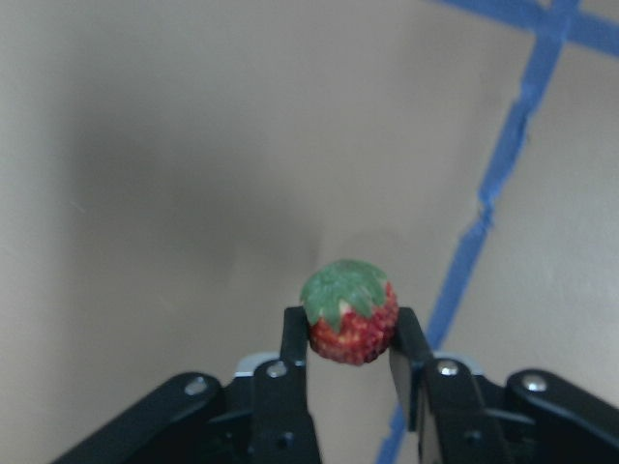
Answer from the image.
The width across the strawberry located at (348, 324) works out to 29 mm.
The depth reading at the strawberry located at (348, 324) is 137 mm.
